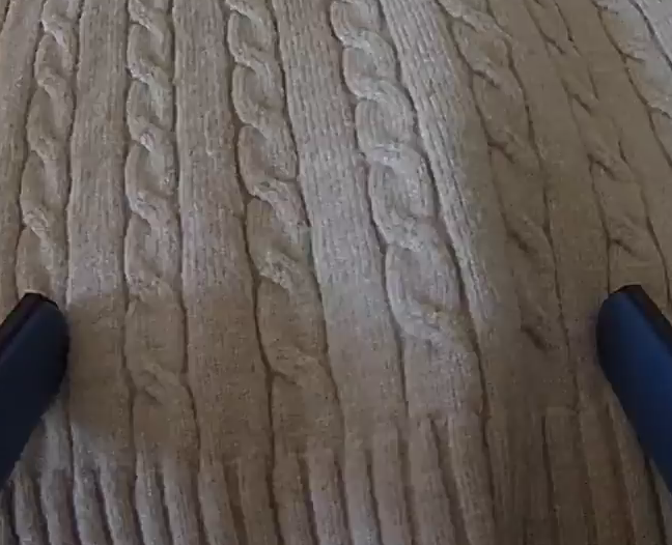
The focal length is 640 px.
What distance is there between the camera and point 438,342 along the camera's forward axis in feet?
0.325

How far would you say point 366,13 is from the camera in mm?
136

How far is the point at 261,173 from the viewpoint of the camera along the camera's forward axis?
0.117m

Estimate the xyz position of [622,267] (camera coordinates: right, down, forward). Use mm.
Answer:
(52, 1, 109)

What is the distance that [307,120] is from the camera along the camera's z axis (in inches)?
4.82

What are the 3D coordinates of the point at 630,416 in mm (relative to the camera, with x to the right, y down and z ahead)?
(46, 25, 94)

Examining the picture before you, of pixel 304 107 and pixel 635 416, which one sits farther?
pixel 304 107

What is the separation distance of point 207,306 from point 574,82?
0.090 metres

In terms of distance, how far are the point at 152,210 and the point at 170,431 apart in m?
0.041

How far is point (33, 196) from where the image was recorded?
11.6 cm

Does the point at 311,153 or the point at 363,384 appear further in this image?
the point at 311,153

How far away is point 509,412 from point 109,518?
0.063 m

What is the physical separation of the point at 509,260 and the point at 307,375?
1.54 inches

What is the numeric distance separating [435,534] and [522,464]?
0.057 ft

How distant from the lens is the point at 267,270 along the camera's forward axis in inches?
4.31

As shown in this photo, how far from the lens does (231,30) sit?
0.135 meters

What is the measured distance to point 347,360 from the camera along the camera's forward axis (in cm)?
10.1

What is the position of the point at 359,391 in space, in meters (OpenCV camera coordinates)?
(0.004, 0.019, 0.098)

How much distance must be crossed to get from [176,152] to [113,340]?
1.57 inches

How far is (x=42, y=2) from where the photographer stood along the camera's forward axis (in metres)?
0.139
